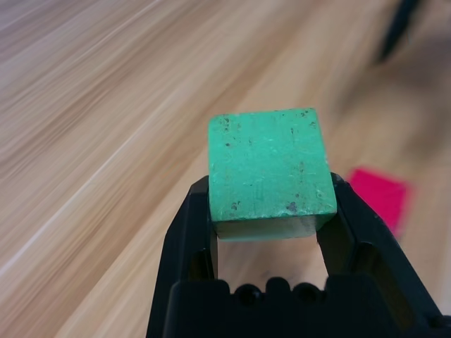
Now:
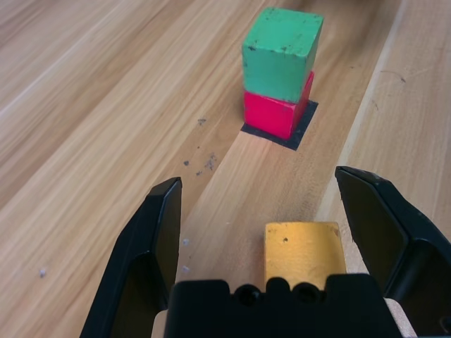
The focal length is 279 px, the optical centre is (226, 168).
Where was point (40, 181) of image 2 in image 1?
[106, 286]
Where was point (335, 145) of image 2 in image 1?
[431, 265]
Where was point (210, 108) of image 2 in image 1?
hidden
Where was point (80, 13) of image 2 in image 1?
[143, 95]
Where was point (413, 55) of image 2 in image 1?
out of view
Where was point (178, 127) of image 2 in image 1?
hidden
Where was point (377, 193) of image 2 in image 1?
on the gripper
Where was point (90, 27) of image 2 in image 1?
[152, 110]
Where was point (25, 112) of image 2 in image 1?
[90, 202]
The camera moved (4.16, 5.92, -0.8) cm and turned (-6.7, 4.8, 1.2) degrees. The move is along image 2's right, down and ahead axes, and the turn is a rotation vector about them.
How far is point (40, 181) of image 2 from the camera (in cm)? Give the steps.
Same point in image 1: (106, 286)
Lens distortion: small
Corrected for the turn = (106, 286) rotated by (6.7, -4.8, -1.2) degrees = (85, 256)
Parallax in y = 256 - 181 = 75 px
Pixels from centre = 256 - 168 = 88 px
Depth = (focal length * move down - pixels from centre * move ahead) / parallax = (279 * 5.92 - 88 * (-0.8)) / 75 = (1651.68 - (-70.4)) / 75 = 1722.08 / 75 = 23.0 cm
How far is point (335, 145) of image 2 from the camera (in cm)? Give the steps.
Same point in image 1: (431, 265)
Lens distortion: small
Corrected for the turn = (431, 265) rotated by (6.7, -4.8, -1.2) degrees = (393, 222)
Parallax in y = 222 - 145 = 77 px
Pixels from centre = 222 - 168 = 54 px
Depth = (focal length * move down - pixels from centre * move ahead) / parallax = (279 * 5.92 - 54 * (-0.8)) / 77 = (1651.68 - (-43.2)) / 77 = 1694.88 / 77 = 22.0 cm
